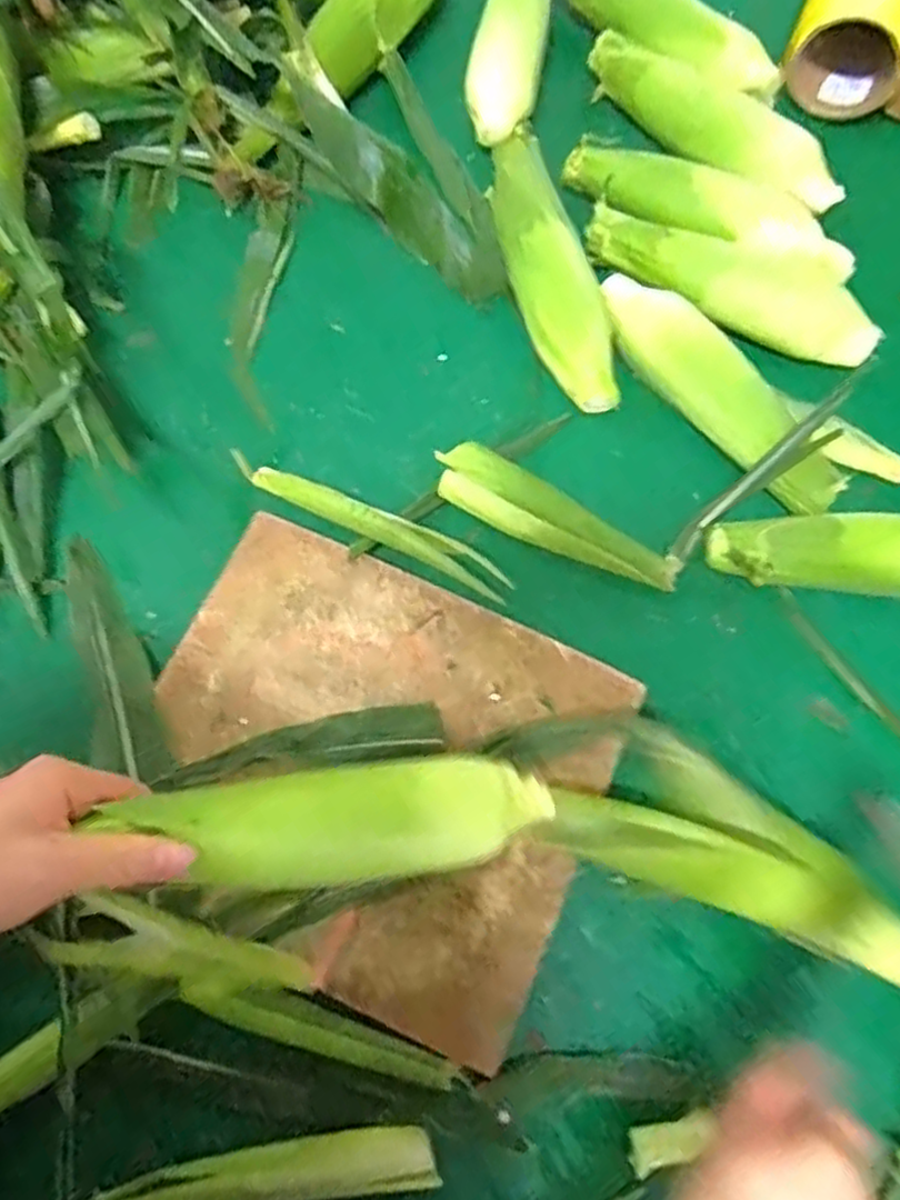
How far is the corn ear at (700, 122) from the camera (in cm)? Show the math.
Endpoints: (587, 62), (845, 191)
Real size ≈ 23.4 cm
Size in pixels = √((845 - 587)² + (191 - 62)²) = 288 px
Focal length ≈ 750 px
Distance = focal length · real size / size in pixels = 750 · 23.4 / 288 = 60.9 cm
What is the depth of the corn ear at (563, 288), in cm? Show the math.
Endpoints: (500, 143), (601, 414)
Real size ≈ 22.1 cm
Size in pixels = √((601 - 500)² + (414 - 143)²) = 289 px
Distance = focal length · real size / size in pixels = 750 · 22.1 / 289 = 57.4 cm
